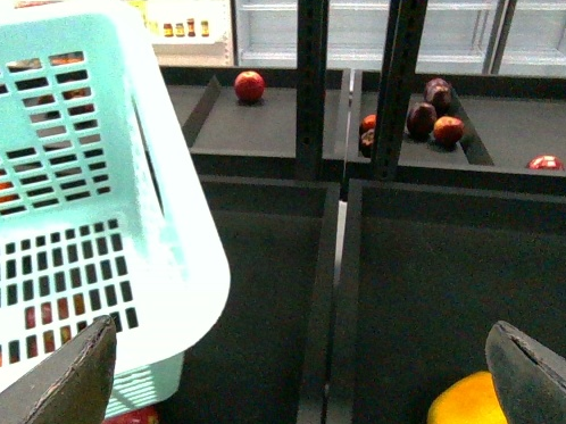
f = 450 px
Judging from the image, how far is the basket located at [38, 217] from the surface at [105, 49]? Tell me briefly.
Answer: Just about 18.3 cm.
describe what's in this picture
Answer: A pale, slotted plastic basket fills the left side in front of mostly empty dark shelves or bins, with a few red and dark round items at the back, a yellow-orange item at the lower right, and gripper fingertips at the bottom edges.
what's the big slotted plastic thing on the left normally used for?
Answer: It's a basket, normally used for holding or carrying items such as groceries or laundry.
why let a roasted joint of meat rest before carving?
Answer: Resting lets the juices settle so less runs out when you slice it.
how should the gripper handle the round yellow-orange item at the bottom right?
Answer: Close around it gently and evenly, since it looks round and could roll or bruise if it's produce.
